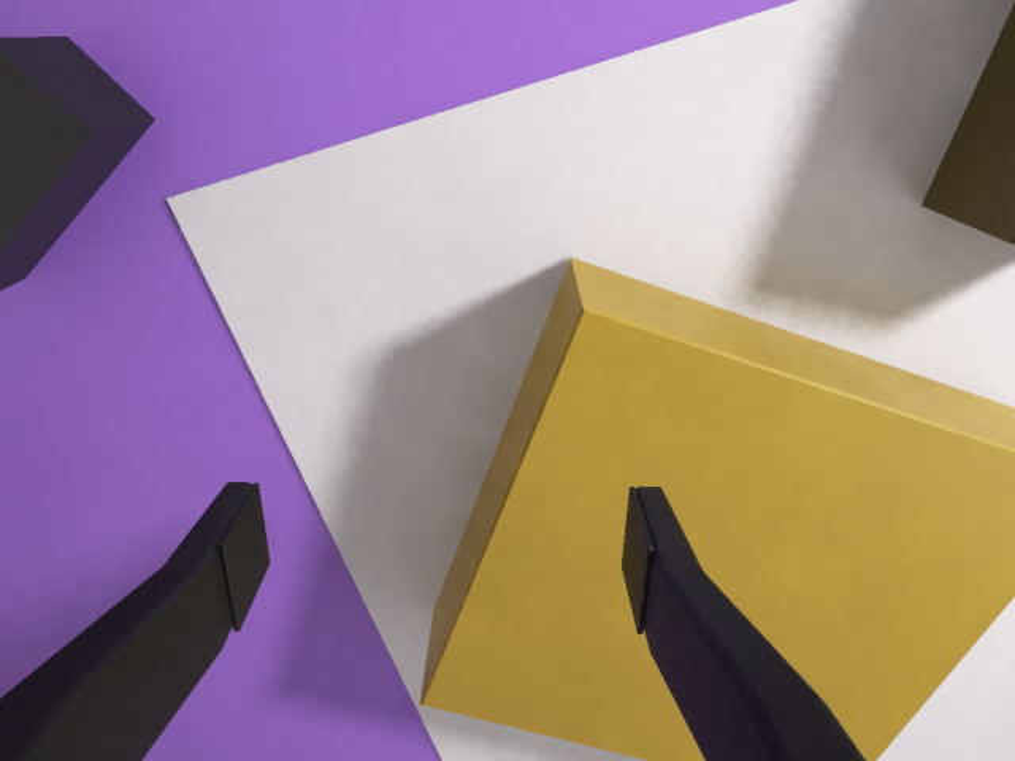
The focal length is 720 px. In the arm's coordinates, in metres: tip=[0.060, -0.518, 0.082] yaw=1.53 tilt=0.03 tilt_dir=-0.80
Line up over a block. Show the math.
Block: pixel (54, 143)
Spot straight below the gripper: (469, 363)
Error right in the image ~ -0.095 m
Error up in the image ~ 0.067 m
Image right, in the arm's axes = (cos(yaw), sin(yaw)) = (cos(1.53), sin(1.53)) = (0.041, 0.999)
Image up, in the arm's axes = (-sin(yaw), cos(yaw)) = (-0.999, 0.041)
Move = error right * image right + error up * image up = -0.095 * (0.041, 0.999) + 0.067 * (-0.999, 0.041) = (-0.071, -0.092) m
Target = tip + move = (0.060, -0.518) + (-0.071, -0.092) = (-0.011, -0.610) m
Length of the move = sqrt((-0.071)**2 + (-0.092)**2) = 0.116 m
Lined up already (within 0.02 m)? 0.116 >= 0.02, so no
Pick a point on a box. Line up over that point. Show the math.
Box: pixel (766, 497)
Spot straight below the gripper: (469, 363)
Error right in the image ~ 0.083 m
Error up in the image ~ -0.018 m
Image right, in the arm's axes = (cos(yaw), sin(yaw)) = (cos(1.53), sin(1.53)) = (0.041, 0.999)
Image up, in the arm's axes = (-sin(yaw), cos(yaw)) = (-0.999, 0.041)
Move = error right * image right + error up * image up = 0.083 * (0.041, 0.999) + (-0.018) * (-0.999, 0.041) = (0.021, 0.082) m
Target = tip + move = (0.060, -0.518) + (0.021, 0.082) = (0.081, -0.436) m
Length of the move = sqrt(0.021**2 + 0.082**2) = 0.085 m
Lined up already (within 0.02 m)? 0.085 >= 0.02, so no
